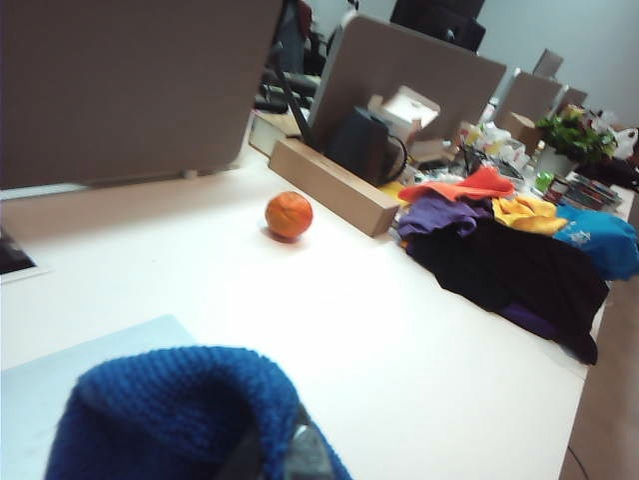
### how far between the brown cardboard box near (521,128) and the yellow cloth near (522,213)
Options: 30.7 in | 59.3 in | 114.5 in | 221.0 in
59.3 in

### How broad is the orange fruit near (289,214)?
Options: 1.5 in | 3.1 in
3.1 in

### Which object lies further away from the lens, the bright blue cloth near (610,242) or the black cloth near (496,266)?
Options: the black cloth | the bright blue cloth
the bright blue cloth

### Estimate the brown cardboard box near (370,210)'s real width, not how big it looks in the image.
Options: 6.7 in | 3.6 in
3.6 in

